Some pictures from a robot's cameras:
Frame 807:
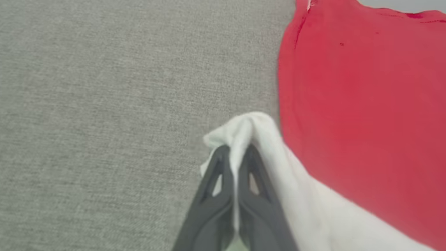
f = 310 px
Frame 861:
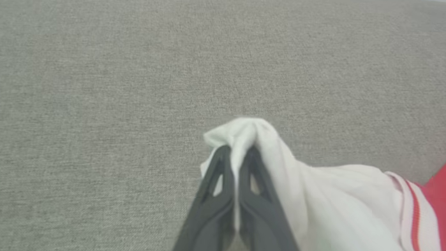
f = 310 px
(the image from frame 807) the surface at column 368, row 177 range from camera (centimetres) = 15.5
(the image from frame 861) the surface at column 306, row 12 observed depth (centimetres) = 34.8
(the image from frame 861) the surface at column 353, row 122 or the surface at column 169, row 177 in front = surface at column 169, row 177
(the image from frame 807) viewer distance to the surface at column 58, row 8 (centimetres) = 24.9
